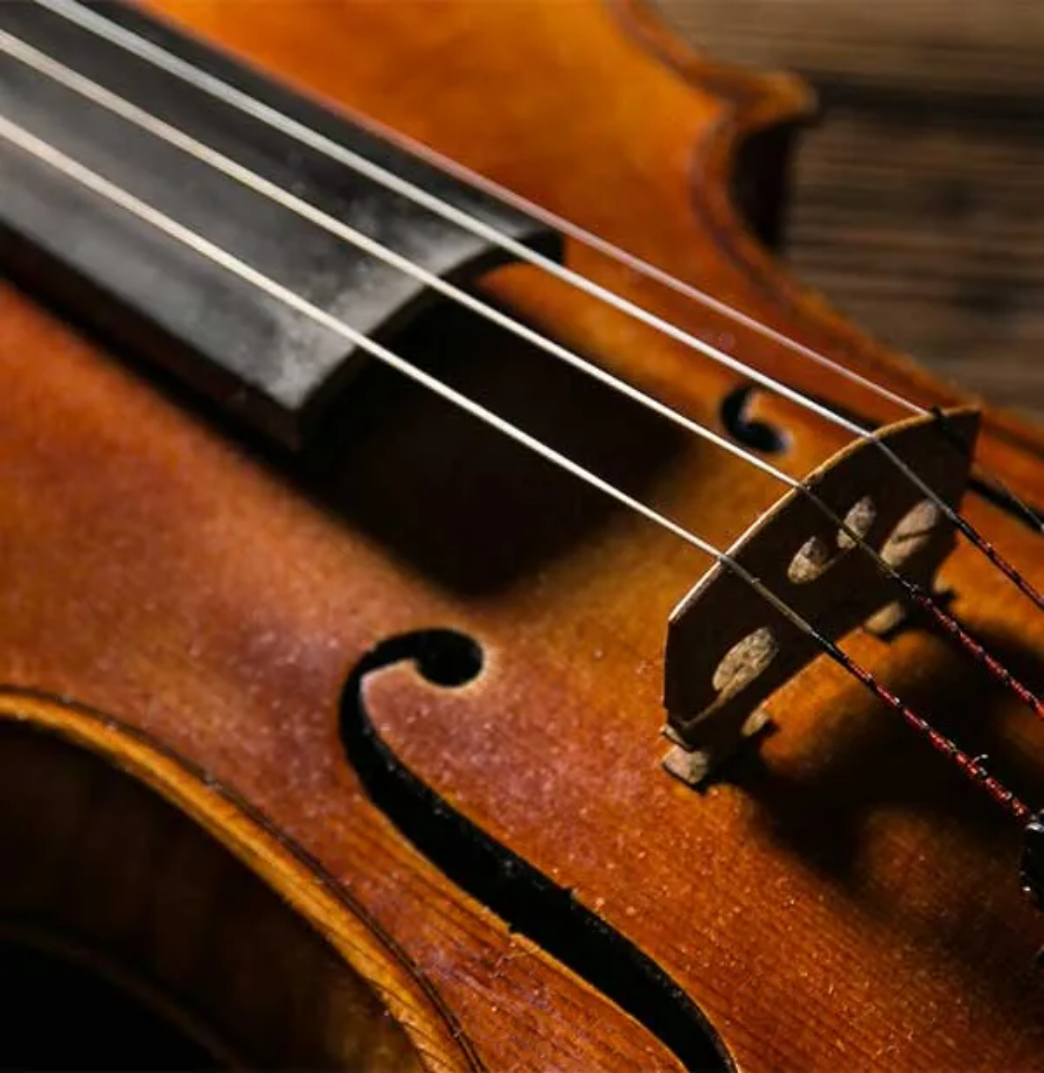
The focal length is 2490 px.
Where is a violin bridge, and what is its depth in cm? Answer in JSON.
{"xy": [809, 583], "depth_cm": 22.7}
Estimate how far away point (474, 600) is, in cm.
24.9
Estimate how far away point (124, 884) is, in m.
0.255
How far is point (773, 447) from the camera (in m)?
0.263
